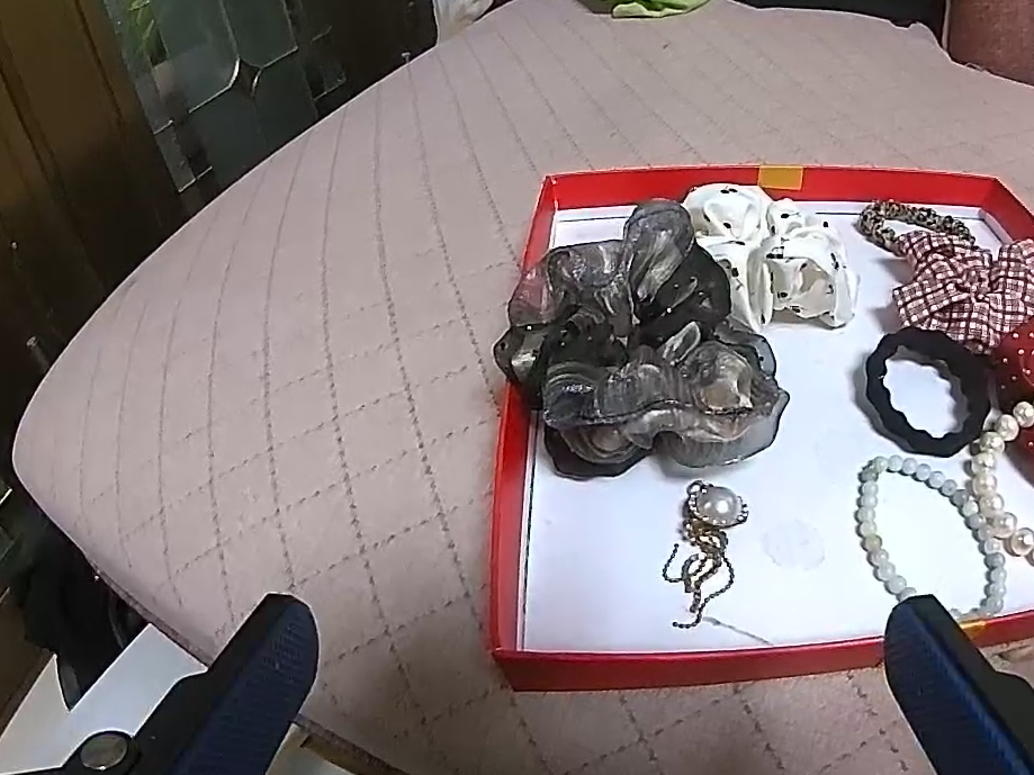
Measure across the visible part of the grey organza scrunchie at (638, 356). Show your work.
True size: about 8.9 cm
Edges: (570, 245), (698, 468)
Size in pixels = sqrt((698 - 570)^2 + (468 - 245)^2) = 257 px
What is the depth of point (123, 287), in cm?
42.1
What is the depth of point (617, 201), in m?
0.358
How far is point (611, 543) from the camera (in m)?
0.223
